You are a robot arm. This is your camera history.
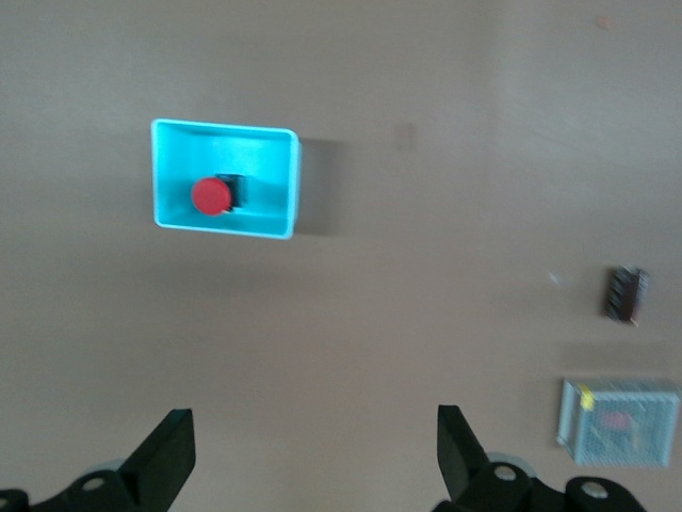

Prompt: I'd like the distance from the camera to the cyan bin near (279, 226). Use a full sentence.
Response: The cyan bin near (279, 226) lies at roughly 46.2 cm from the camera.

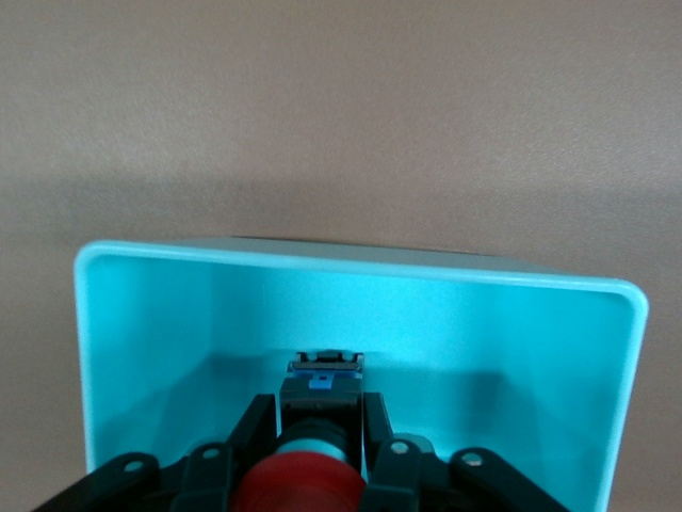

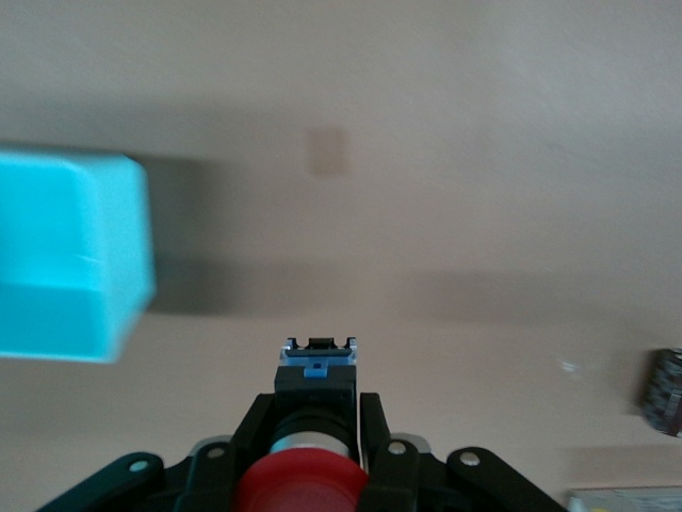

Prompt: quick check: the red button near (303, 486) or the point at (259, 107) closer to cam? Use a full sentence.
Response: From the camera's viewpoint, the closer of the red button near (303, 486) and the point at (259, 107) is the red button near (303, 486).

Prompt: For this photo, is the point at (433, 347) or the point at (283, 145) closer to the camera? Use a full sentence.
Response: Looking at the point at (433, 347) and the point at (283, 145), the camera sits closer to the point at (283, 145).

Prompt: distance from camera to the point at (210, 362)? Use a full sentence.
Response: In this image, the depth of the point at (210, 362) is roughly 31.3 cm.

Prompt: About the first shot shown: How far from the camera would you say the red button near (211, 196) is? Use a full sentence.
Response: The red button near (211, 196) lies at roughly 42.0 cm from the camera.

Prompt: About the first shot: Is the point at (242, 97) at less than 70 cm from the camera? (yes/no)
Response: Yes

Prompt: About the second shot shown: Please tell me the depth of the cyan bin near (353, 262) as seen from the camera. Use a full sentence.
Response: From the lens, the cyan bin near (353, 262) is about 12.1 cm away.

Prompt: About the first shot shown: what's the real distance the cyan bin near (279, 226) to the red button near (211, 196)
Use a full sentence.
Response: The red button near (211, 196) lies at a distance from the cyan bin near (279, 226) of about 8.1 cm.

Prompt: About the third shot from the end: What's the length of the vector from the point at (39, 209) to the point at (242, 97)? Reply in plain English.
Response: Straight-line distance, the point at (39, 209) to the point at (242, 97): 29.4 cm.

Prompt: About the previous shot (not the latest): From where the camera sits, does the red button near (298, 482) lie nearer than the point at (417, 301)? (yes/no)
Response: Yes

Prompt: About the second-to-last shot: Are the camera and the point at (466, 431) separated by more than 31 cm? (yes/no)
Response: No

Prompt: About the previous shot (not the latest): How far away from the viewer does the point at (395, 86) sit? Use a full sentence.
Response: The estimated depth of the point at (395, 86) from the camera is 16.0 cm.

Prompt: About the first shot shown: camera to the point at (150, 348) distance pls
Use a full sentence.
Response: Looking through the camera, the point at (150, 348) is about 54.8 cm away.

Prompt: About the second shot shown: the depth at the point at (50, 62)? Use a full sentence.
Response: The point at (50, 62) has a depth from the camera of 16.6 cm.

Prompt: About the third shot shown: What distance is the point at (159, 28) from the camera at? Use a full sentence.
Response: Measured from the camera, the point at (159, 28) is 23.1 cm away.

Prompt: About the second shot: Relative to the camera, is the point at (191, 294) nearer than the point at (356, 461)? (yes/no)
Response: No

